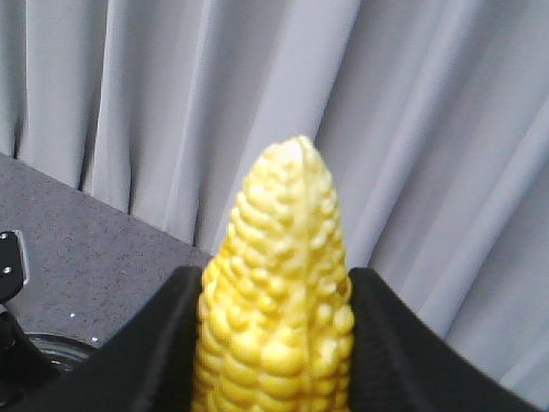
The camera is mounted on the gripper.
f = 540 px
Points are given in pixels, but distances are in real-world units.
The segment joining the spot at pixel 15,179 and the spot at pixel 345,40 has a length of 567 mm.
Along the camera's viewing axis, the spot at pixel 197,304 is 109 mm out.
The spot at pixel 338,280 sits 105 mm from the camera.
